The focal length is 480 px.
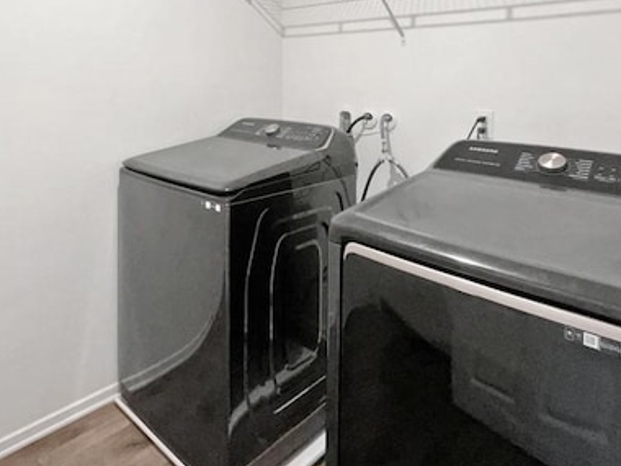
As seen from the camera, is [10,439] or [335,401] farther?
[10,439]

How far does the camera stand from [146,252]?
182cm

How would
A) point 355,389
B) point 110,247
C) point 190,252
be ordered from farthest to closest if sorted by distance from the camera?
point 110,247, point 190,252, point 355,389

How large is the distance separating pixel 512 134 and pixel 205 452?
1.60 m

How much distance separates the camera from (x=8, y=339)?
1.74 metres

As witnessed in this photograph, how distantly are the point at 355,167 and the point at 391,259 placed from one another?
1.06 metres

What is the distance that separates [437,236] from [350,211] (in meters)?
0.23

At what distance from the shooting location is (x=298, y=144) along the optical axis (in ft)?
6.34

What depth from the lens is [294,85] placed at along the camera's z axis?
2532mm

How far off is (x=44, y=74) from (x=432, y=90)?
1.55m

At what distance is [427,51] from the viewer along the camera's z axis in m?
2.01

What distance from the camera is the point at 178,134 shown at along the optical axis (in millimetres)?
2128

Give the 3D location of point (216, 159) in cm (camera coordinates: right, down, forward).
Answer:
(-37, -29, 180)

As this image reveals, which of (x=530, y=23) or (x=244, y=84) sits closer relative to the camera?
(x=530, y=23)

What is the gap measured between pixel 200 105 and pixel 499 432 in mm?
1787

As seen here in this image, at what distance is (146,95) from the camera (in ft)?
6.45

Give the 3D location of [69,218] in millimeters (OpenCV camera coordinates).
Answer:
(-969, -61, 1822)

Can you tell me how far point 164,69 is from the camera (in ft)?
6.59

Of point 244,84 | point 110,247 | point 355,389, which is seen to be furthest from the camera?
point 244,84

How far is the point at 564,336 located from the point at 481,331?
0.14 meters

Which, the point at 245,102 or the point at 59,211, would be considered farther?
the point at 245,102

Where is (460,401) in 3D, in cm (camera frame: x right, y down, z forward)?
(29, 33, 103)

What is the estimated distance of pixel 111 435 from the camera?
1.94m
